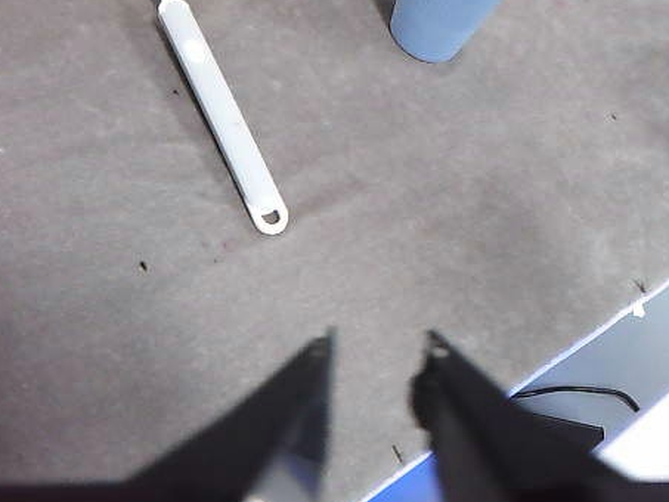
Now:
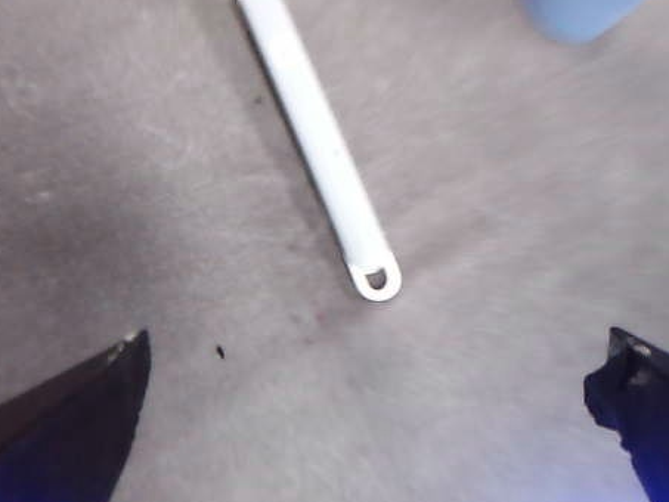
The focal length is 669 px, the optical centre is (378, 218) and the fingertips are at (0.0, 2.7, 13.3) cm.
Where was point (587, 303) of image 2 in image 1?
[439, 242]
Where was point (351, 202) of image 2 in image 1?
[250, 162]
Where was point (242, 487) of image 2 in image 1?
[161, 359]
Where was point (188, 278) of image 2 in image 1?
[116, 213]
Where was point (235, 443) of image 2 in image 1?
[155, 329]
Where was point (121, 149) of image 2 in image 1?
[63, 121]
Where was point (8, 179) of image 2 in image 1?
out of view
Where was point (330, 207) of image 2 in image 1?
[233, 166]
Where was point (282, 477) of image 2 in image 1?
[193, 353]
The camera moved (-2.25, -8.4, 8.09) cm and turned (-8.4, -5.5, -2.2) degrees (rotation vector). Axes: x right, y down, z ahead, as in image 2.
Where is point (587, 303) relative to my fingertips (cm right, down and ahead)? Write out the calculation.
Match in image 1: (439, 242)
Lens distortion: small
With the camera's turn undone = (439, 242) rotated by (8.4, 5.5, 2.2) degrees = (506, 147)
Disparity in y = 147 - 303 = -156 px
Pixels from centre = 147 - 218 = -71 px
Depth = (focal length * move down - pixels from centre * move ahead) / disparity = (669 * (-8.4) - (-71) * 8.09) / (-156) = (-5619.6 - (-574.39)) / (-156) = -5045.21 / (-156) = 32.3 cm
Right of the camera = (x - centre x) * depth / focal length = (587 - 378) * 32.3 / 669 = 10.1 cm
Down from the camera = (y - centre y) * depth / focal length = (303 - 218) * 32.3 / 669 = 4.1 cm
Offset = (right, down, depth) - fingertips = (10.1, 4.1, 32.3) - (0.0, 2.7, 13.3) = (10.1, 1.4, 19.0) cm
Would the fingertips close on that exact spot? no
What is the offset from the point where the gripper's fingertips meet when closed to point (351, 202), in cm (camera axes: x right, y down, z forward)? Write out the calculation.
Match in image 1: (250, 162)
Lens distortion: small
With the camera's turn undone = (250, 162) rotated by (8.4, 5.5, 2.2) degrees = (318, 59)
Disparity in y = 59 - 202 = -143 px
Pixels from centre = 59 - 218 = -159 px
Depth = (focal length * move down - pixels from centre * move ahead) / disparity = (669 * (-8.4) - (-159) * 8.09) / (-143) = (-5619.6 - (-1286.31)) / (-143) = -4333.29 / (-143) = 30.3 cm
Right of the camera = (x - centre x) * depth / focal length = (351 - 378) * 30.3 / 669 = -1.2 cm
Down from the camera = (y - centre y) * depth / focal length = (202 - 218) * 30.3 / 669 = -0.7 cm
Offset = (right, down, depth) - fingertips = (-1.2, -0.7, 30.3) - (0.0, 2.7, 13.3) = (-1.2, -3.4, 17.0) cm
Would the fingertips close on that exact spot? no
